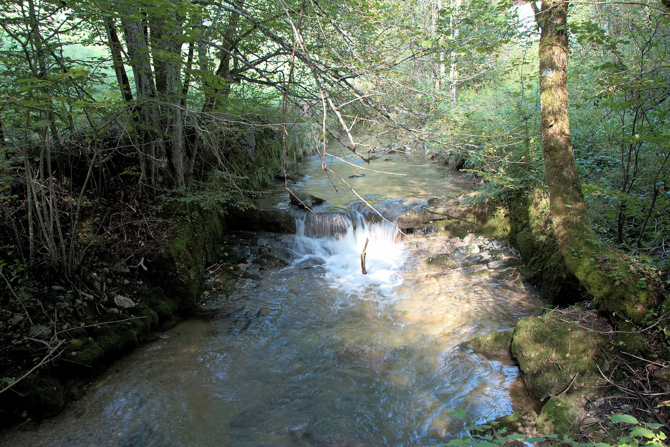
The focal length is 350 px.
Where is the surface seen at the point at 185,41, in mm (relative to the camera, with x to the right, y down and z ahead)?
(-1639, -1996, 3885)

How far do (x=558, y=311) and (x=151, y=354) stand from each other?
18.5ft

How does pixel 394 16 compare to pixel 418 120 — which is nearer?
pixel 418 120

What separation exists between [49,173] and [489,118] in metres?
10.3

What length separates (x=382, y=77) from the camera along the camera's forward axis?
180 inches

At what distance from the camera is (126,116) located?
522 cm

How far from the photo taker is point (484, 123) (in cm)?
1033

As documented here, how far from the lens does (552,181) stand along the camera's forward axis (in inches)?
177

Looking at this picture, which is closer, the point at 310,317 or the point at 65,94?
the point at 65,94

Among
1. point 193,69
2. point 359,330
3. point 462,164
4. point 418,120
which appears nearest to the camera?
point 193,69

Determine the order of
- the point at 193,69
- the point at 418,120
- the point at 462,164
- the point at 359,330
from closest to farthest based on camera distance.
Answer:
the point at 193,69
the point at 418,120
the point at 359,330
the point at 462,164

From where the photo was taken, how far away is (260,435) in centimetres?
382

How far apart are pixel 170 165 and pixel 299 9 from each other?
377 cm

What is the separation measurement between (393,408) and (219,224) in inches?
225

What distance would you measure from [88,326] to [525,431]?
5377mm

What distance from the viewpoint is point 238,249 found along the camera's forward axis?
8.16 meters

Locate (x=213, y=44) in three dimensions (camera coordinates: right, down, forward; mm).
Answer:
(-1630, -2390, 4746)

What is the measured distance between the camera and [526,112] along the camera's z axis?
852 centimetres

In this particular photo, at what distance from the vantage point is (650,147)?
510 cm

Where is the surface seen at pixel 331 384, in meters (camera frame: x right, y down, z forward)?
(-0.05, 2.07, 4.56)

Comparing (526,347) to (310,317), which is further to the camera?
(310,317)

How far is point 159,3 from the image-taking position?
138 inches

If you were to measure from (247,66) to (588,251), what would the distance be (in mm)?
6164
